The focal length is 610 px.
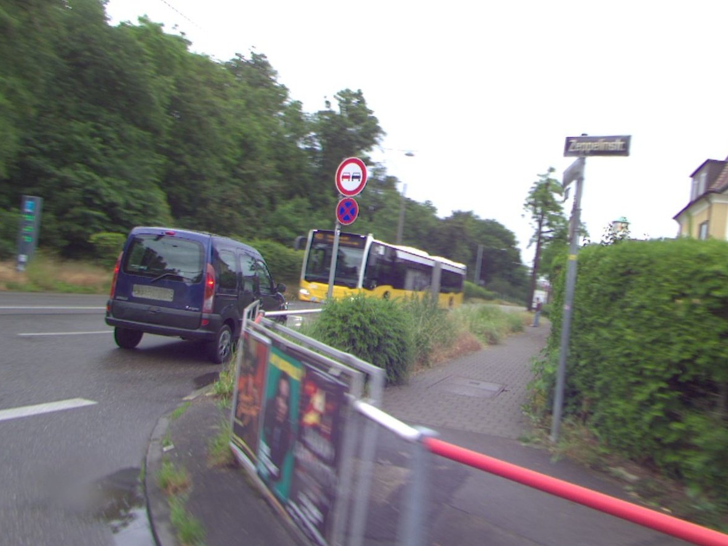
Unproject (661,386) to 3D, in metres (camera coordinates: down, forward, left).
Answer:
(0.88, 4.68, -2.41)

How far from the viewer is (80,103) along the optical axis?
87.2 ft

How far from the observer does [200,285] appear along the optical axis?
28.0ft

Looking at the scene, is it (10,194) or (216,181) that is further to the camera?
(216,181)

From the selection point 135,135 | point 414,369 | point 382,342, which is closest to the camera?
point 382,342

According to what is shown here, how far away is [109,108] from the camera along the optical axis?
27824mm

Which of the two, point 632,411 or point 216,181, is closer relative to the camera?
point 632,411

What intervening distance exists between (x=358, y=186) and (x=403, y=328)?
2.39 metres

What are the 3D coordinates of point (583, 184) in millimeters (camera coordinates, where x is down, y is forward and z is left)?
(-814, 5638, -2104)

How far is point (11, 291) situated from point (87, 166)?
11.7 m

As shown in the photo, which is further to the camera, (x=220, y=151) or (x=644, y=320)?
(x=220, y=151)

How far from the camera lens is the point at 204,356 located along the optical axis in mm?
8773

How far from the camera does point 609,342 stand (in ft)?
17.9

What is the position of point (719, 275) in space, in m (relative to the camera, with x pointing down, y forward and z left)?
(0.02, 4.34, -2.69)

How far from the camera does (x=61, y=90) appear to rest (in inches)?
1111

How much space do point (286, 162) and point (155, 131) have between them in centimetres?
1592

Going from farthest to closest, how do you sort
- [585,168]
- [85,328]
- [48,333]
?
[85,328], [48,333], [585,168]

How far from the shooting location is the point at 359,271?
911 inches

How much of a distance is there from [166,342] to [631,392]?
25.5 feet

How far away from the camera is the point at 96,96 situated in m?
27.3

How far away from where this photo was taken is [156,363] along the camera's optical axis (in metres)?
8.74

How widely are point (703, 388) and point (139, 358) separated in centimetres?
722

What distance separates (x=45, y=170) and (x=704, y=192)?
31038mm
